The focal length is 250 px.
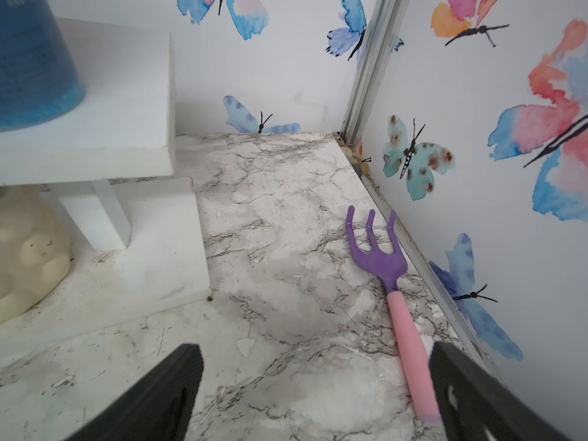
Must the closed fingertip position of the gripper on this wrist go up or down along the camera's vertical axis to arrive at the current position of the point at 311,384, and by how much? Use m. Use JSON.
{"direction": "down", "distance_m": 0.079}

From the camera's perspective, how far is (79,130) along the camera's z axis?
0.114 meters

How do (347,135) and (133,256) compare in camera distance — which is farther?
(347,135)

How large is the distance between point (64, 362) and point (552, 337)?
433 mm

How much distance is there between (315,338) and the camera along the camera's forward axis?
9.17 inches

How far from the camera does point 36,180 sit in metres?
0.111

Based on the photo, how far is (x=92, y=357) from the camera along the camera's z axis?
7.89 inches

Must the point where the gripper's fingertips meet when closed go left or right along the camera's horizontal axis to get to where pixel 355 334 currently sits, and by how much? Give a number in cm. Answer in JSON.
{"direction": "right", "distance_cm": 5.4}

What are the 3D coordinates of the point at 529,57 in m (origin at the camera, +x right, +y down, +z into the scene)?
(0.230, -0.148, 0.224)

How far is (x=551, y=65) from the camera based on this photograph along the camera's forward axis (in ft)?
0.685

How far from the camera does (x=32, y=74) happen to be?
0.104m

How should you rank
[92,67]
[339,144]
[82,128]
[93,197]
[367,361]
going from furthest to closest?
[339,144], [367,361], [93,197], [92,67], [82,128]

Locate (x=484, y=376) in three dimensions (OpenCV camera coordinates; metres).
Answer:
(0.058, 0.044, 0.072)

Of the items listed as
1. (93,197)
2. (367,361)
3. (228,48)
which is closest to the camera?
(93,197)

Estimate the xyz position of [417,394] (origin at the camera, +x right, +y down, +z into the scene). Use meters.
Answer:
(0.103, 0.135, 0.200)

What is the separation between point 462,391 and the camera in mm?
74

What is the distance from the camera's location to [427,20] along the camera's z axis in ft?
1.047

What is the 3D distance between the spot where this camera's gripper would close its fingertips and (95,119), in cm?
13.8

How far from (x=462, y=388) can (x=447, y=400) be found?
0.012 metres

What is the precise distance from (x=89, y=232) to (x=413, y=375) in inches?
11.63

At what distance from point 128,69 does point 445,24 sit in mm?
356

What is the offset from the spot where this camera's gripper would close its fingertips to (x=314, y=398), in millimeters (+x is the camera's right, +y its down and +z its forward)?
(10, 86, 108)

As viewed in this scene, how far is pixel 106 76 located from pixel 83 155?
2.46 inches

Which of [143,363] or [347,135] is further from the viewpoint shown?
[347,135]

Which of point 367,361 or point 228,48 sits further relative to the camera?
point 228,48

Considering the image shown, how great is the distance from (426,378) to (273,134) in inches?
15.11

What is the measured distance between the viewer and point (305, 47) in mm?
383
